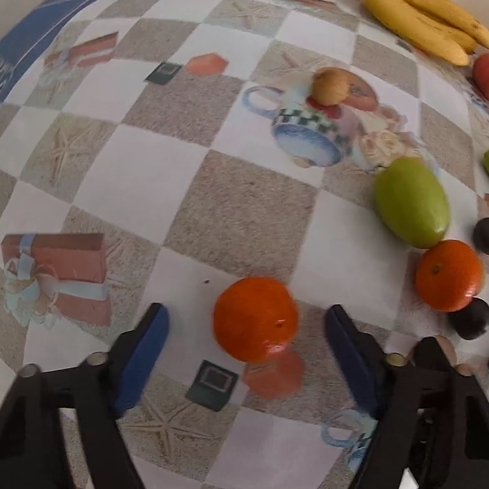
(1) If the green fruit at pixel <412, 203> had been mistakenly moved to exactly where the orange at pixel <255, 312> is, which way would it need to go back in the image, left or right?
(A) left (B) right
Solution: B
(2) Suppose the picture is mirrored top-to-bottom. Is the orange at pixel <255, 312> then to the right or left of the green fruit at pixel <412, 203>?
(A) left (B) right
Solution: A
